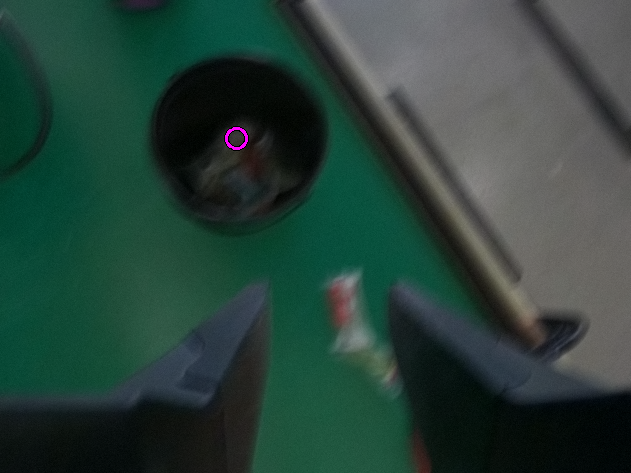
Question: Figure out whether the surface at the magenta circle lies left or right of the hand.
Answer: Left for the surface at the magenta circle.

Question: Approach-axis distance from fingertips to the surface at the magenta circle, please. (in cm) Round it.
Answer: Looks like 35 cm.

